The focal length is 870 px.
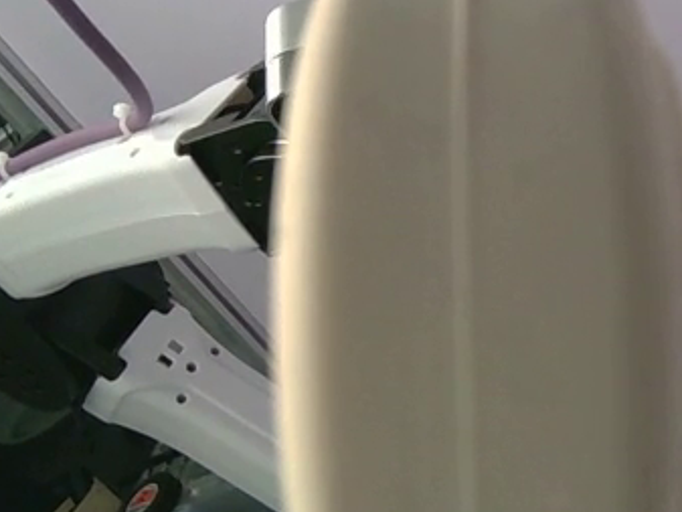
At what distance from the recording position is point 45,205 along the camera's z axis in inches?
16.26

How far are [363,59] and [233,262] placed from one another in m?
0.790

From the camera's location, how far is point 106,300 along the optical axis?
0.496 m

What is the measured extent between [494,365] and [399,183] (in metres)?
0.014

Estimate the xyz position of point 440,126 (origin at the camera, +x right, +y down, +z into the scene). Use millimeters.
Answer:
(7, -9, 59)

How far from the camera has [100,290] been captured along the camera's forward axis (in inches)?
19.45

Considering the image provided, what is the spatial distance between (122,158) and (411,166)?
33.1 centimetres

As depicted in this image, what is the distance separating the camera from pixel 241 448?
1.604ft

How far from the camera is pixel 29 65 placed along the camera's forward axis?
0.770m

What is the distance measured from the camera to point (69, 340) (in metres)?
0.482

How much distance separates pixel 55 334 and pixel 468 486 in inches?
17.75

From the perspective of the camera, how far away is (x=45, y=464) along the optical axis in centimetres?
168.1

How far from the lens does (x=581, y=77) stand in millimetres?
60

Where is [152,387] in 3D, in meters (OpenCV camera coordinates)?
(-0.096, 0.068, 0.488)

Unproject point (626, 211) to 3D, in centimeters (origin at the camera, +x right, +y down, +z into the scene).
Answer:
(2.0, -0.3, 5.8)

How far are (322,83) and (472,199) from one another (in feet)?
0.046

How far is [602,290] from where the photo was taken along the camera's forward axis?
0.056m
